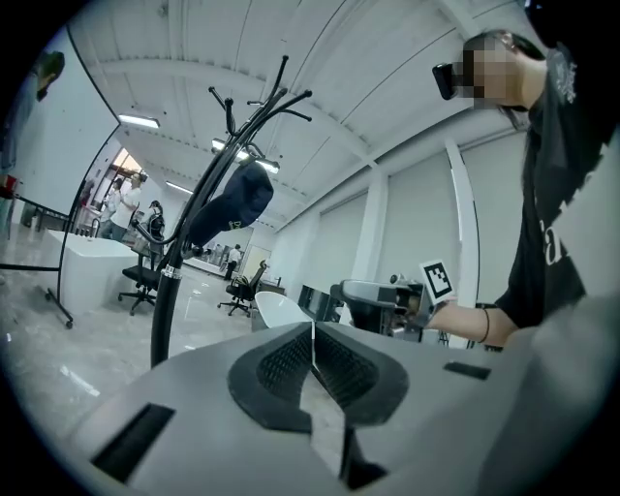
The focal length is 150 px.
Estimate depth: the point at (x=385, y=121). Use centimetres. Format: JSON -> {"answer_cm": 132}
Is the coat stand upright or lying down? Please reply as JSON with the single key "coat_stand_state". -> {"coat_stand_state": "upright"}
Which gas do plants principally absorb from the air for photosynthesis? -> Carbon dioxide
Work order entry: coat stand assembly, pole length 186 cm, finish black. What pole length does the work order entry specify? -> 186 cm
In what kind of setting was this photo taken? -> It was taken in a bright, spacious indoor room resembling an office or a laboratory.
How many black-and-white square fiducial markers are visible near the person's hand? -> One such marker is visible.
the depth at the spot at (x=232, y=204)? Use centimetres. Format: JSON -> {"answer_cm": 30}
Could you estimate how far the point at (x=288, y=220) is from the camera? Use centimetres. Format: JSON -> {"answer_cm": 428}
